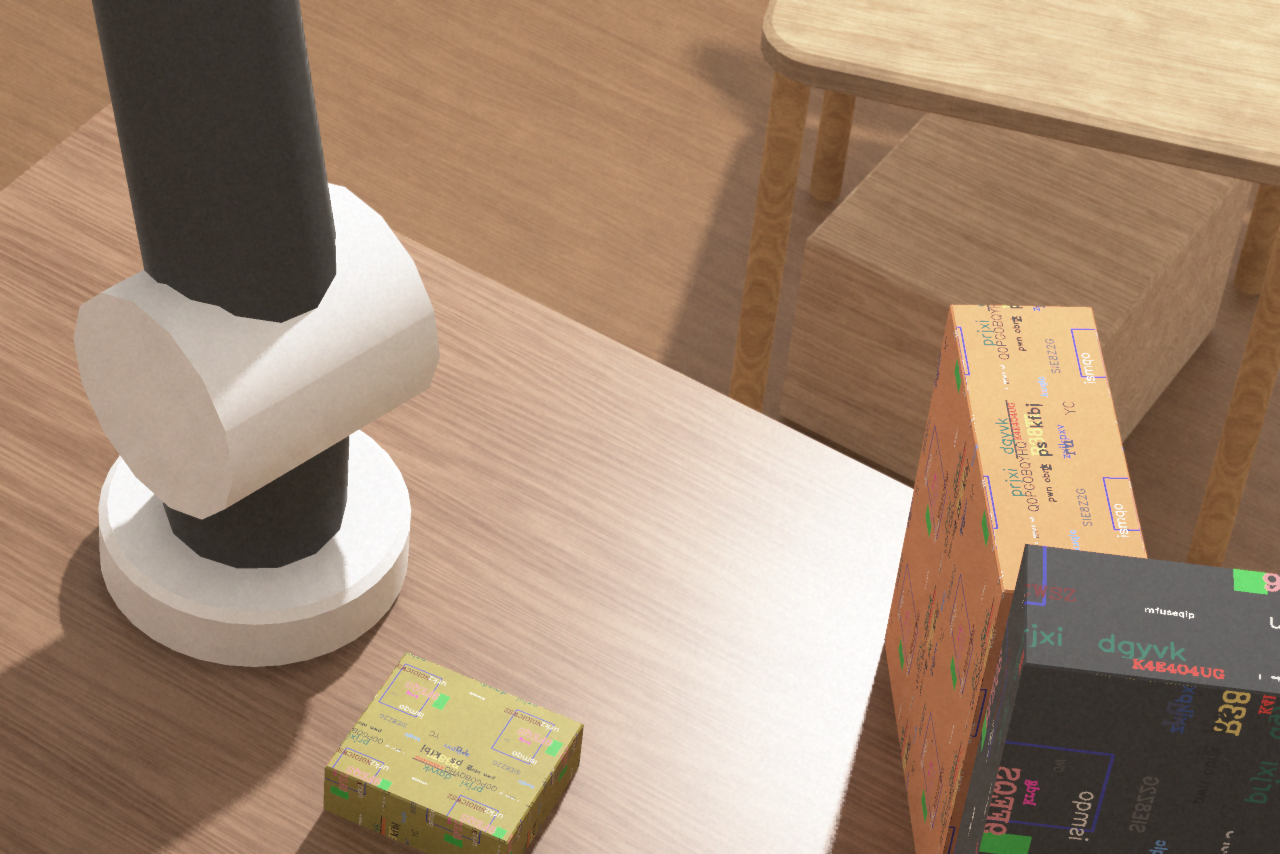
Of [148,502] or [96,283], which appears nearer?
[148,502]

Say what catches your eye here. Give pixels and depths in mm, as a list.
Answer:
- box (452, 763): 1482 mm

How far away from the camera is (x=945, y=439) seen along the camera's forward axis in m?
1.452

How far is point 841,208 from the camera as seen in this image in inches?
112.44

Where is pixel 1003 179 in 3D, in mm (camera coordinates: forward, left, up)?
(2898, -293, 200)

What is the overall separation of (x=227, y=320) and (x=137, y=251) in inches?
11.69

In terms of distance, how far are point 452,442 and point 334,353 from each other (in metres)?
0.196

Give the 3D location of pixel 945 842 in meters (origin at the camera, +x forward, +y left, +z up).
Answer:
(1.440, -0.122, -0.166)

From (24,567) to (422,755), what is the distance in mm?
216

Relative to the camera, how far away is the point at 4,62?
3210mm

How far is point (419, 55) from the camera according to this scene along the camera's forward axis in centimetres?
326.6

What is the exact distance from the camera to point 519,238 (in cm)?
310.0

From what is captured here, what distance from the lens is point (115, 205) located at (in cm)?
175.1

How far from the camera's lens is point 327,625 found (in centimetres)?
153.9

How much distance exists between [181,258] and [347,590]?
0.180 m

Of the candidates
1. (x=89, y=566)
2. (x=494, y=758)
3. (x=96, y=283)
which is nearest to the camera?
(x=494, y=758)

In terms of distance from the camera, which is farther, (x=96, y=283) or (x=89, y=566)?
(x=96, y=283)

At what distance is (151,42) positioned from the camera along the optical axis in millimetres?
1379
